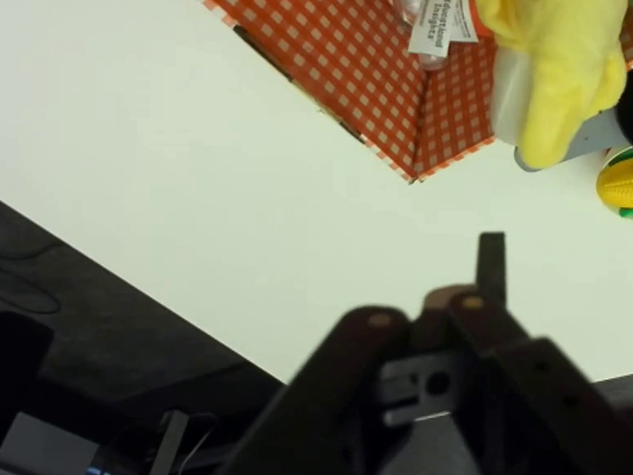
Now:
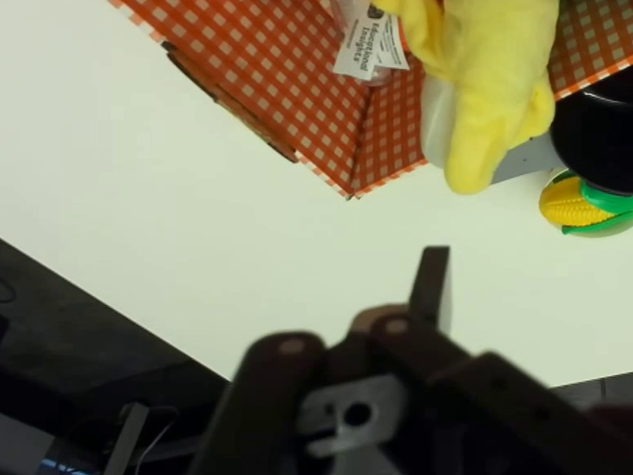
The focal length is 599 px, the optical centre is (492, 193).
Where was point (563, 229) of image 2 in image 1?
[621, 212]
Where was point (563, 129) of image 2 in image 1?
[626, 106]
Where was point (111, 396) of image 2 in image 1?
[152, 405]
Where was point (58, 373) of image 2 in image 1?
[101, 382]
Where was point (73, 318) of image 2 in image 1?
[115, 328]
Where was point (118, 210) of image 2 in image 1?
[175, 207]
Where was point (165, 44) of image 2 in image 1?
[237, 28]
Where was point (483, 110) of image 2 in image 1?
[560, 79]
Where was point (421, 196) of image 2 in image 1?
[473, 184]
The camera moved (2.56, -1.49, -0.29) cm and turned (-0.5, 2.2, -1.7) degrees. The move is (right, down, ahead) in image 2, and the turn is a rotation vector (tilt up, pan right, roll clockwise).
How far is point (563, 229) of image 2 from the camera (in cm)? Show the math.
In image 1: (621, 212)
Lens distortion: small
With the camera's turn undone = (621, 212) rotated by (0.5, -2.2, 1.7) degrees = (597, 210)
Shift in x = 597 - 563 = 34 px
Pixels from centre = 597 - 492 = 105 px
Depth = (focal length * move right - pixels from centre * move ahead) / shift = (599 * 2.56 - 105 * (-0.29)) / 34 = (1533.44 - (-30.45)) / 34 = 1563.89 / 34 = 46.0 cm
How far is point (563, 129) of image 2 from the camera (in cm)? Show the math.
In image 1: (626, 106)
Lens distortion: small
With the camera's turn undone = (626, 106) rotated by (0.5, -2.2, 1.7) degrees = (605, 105)
Shift in x = 605 - 563 = 42 px
Pixels from centre = 605 - 492 = 113 px
Depth = (focal length * move right - pixels from centre * move ahead) / shift = (599 * 2.56 - 113 * (-0.29)) / 42 = (1533.44 - (-32.77)) / 42 = 1566.21 / 42 = 37.3 cm
